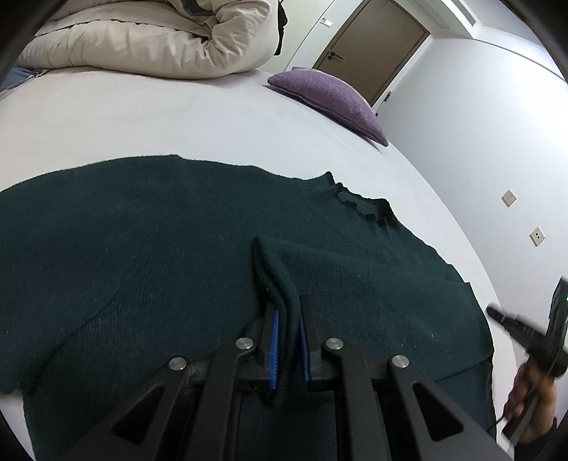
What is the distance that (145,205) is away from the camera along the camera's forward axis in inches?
4.32

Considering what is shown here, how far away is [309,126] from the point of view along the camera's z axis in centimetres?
38.6

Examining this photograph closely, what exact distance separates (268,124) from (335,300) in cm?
28.4

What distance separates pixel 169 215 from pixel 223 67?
352 mm

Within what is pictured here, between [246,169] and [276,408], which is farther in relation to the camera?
[246,169]

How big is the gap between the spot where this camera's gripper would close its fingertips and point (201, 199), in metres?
0.083

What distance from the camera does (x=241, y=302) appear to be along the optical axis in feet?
0.358

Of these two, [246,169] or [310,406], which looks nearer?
[310,406]

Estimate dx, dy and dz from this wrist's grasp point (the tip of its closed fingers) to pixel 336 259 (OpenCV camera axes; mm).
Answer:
(36, -25, 16)

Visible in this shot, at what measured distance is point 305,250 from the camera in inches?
5.49

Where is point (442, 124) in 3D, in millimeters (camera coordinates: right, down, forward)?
(1375, -1050, 1301)

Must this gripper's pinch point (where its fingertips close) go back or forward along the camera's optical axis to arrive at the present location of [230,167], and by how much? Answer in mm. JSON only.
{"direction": "forward", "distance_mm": 31}

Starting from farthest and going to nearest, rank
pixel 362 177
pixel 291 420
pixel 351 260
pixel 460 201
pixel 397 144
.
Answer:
1. pixel 397 144
2. pixel 460 201
3. pixel 362 177
4. pixel 351 260
5. pixel 291 420

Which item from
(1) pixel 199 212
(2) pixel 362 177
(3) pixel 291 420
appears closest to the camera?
(3) pixel 291 420

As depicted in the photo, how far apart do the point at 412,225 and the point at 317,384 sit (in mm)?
336

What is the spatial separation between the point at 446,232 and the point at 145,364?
58.7 centimetres

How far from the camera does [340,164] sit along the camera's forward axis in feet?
1.069

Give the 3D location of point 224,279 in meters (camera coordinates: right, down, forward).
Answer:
(-0.032, 0.018, 0.112)

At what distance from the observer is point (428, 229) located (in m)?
0.356

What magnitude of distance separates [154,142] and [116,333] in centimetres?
16.6

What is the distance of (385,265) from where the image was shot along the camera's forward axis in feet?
0.619

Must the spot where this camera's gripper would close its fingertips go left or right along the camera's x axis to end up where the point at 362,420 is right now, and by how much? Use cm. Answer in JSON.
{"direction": "right", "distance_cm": 2.1}

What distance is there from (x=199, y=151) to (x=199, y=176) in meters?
0.058

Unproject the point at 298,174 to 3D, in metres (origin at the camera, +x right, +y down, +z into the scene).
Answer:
(0.016, -0.079, 0.236)

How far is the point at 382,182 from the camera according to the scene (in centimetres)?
37.8

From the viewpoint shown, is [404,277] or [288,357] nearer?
[288,357]

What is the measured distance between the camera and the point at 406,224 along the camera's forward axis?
30.8cm
